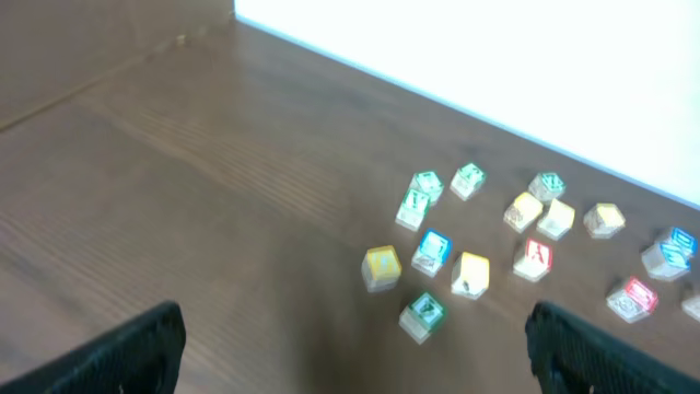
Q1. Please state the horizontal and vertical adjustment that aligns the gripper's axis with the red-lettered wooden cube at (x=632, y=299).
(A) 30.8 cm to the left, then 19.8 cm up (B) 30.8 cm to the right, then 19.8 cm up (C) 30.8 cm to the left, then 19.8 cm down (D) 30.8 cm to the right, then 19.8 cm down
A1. D

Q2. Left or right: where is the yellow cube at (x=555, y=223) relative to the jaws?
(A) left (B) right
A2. B

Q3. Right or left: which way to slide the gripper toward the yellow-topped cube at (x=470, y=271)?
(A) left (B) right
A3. B

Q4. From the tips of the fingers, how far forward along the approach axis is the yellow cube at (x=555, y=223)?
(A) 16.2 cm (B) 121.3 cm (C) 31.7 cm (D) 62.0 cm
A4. C

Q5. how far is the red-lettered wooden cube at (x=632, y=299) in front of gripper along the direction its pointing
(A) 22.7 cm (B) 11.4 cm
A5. A

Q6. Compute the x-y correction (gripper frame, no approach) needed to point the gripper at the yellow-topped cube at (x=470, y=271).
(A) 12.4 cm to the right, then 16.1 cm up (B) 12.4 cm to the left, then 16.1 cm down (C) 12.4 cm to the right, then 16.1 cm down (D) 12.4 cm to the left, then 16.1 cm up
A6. C

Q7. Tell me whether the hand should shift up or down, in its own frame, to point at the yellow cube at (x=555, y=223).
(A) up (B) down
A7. B

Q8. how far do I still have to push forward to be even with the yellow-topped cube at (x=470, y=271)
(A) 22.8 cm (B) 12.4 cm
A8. A

